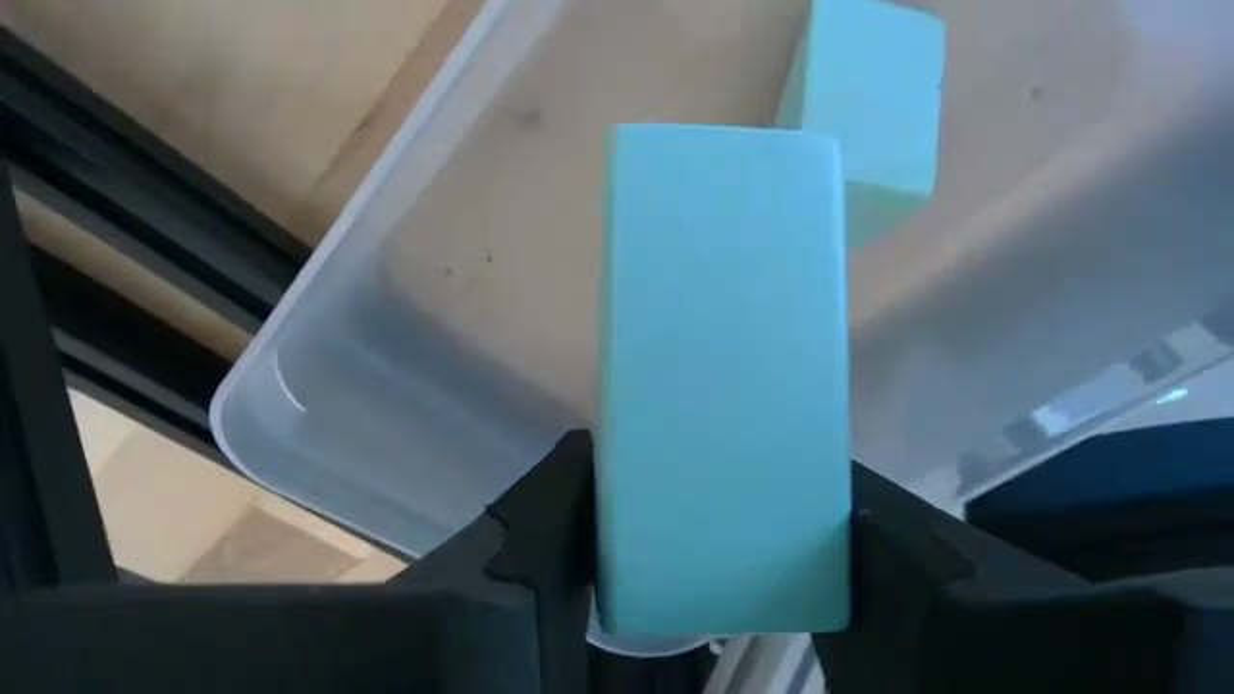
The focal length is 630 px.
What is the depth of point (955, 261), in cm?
17.0
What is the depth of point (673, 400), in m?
0.075
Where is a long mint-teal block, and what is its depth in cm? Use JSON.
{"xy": [722, 434], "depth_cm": 7.4}
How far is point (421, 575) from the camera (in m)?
0.060
